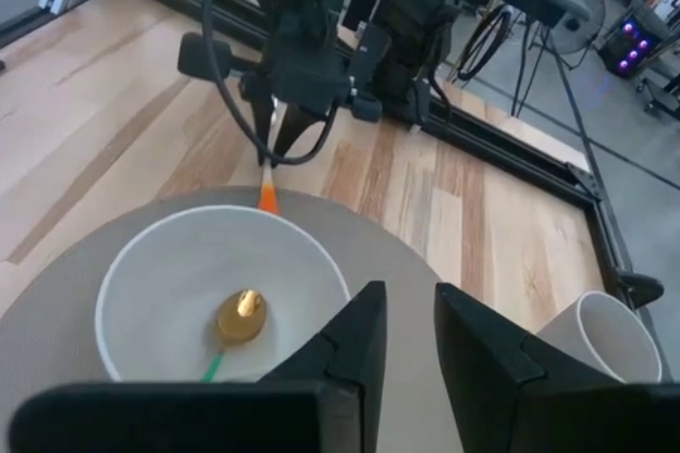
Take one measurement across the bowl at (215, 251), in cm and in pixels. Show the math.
Real span ≈ 14.7 cm
Edges: (98, 293), (348, 293)
Span in the image = 348 − 98 = 250 px
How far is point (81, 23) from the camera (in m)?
0.429
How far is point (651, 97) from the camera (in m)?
3.959
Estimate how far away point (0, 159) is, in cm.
31.0
